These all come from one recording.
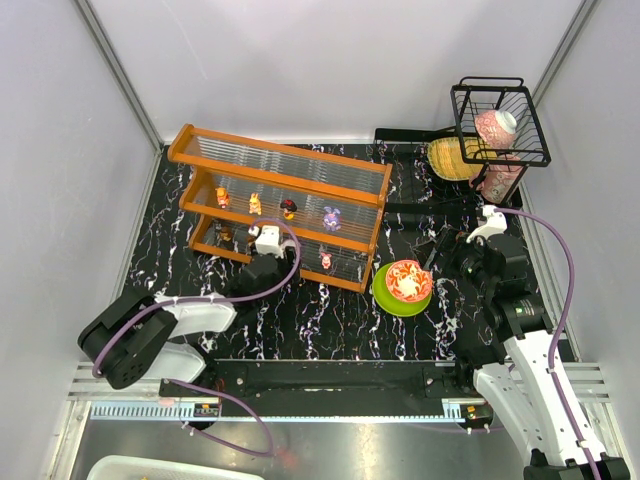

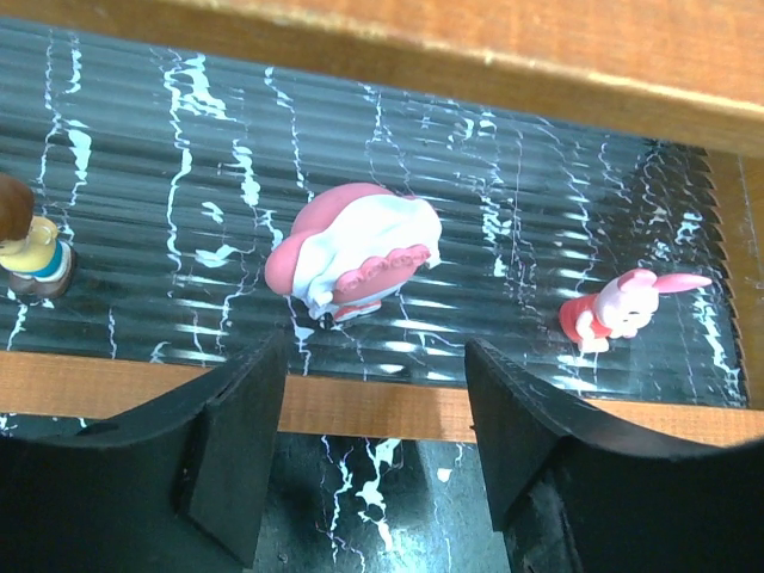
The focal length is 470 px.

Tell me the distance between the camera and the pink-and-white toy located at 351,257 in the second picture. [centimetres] It's roughly 13.2 centimeters from the lens.
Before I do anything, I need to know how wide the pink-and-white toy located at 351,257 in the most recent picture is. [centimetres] 5.0 centimeters, roughly.
